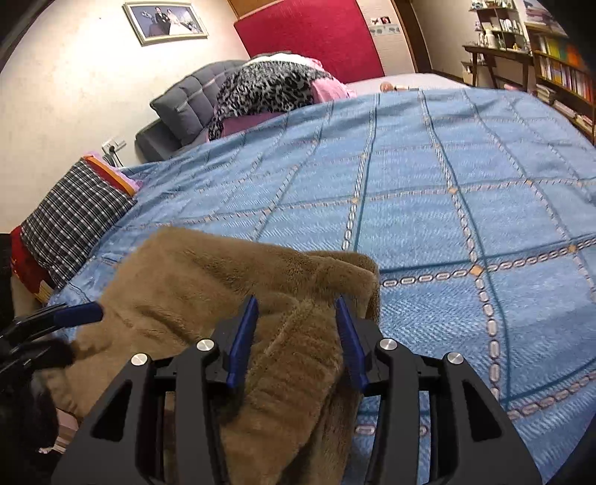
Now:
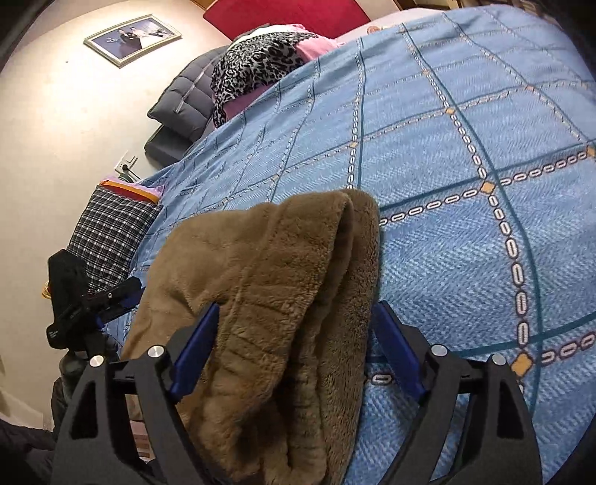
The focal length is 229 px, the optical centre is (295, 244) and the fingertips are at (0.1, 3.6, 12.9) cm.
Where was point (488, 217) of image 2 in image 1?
[474, 298]
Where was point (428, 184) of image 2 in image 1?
[424, 257]
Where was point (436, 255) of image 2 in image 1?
[426, 326]
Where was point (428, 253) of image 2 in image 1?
[419, 324]
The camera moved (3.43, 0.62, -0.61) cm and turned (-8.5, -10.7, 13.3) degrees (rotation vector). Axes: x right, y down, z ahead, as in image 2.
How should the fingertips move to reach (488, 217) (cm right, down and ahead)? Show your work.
In image 1: (474, 298)
Lens distortion: too large to triangulate
Estimated depth ≈ 11.4 cm
Right of the camera ≈ 13.1 cm
Down from the camera ≈ -1.8 cm
Offset = (right, down, depth) - fingertips = (13.1, -1.8, 11.4) - (0.1, 3.6, 12.9) = (13.0, -5.4, -1.5) cm
Between the fingers? no
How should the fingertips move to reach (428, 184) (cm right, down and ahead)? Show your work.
In image 1: (424, 257)
Lens distortion: noticeable, but triangulation still works here
With the camera's turn undone = (424, 257) rotated by (8.5, 10.7, -13.3) degrees = (485, 182)
Parallax in x = 485 - 428 = 57 px
Pixels from centre = 485 - 295 = 190 px
Depth = (focal length × move right - pixels from centre × move ahead) / parallax = (229 × 3.43 - 190 × (-0.61)) / 57 = (785.47 - (-115.9)) / 57 = 901.37 / 57 = 15.8 cm
Right of the camera ≈ 10.8 cm
Down from the camera ≈ -4.9 cm
Offset = (right, down, depth) - fingertips = (10.8, -4.9, 15.8) - (0.1, 3.6, 12.9) = (10.7, -8.5, 2.9) cm
Between the fingers? no
